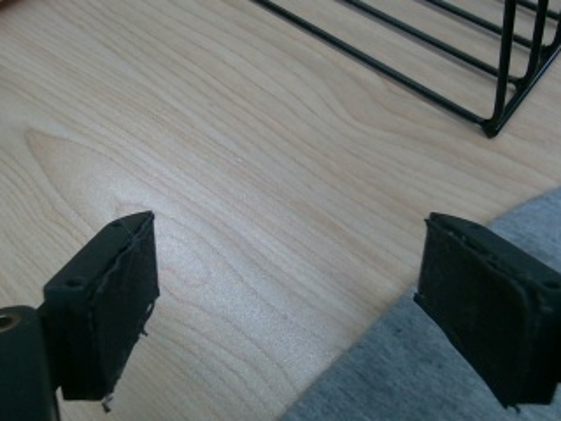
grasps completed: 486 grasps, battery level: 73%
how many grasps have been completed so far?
486 grasps have been completed so far.
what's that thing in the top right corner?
part of a black wire rack or basket
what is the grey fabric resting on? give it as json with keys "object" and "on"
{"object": "grey fabric", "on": "wood-grain surface"}
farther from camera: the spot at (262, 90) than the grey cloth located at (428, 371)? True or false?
True.
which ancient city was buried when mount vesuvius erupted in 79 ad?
pompeii was buried by the eruption, along with nearby towns like herculaneum.
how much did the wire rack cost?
i can't tell what the wire rack cost from a photo.
